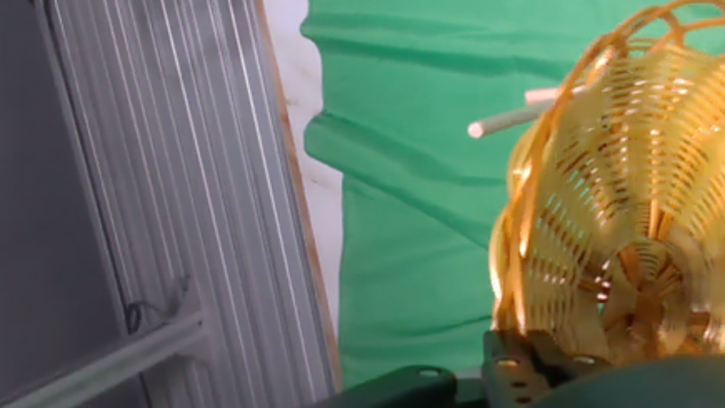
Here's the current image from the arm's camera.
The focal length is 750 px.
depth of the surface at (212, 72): 67.7 cm
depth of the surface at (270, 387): 75.2 cm
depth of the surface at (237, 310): 75.5 cm
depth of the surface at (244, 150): 68.0 cm
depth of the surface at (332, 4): 55.8 cm
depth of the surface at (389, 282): 60.2 cm
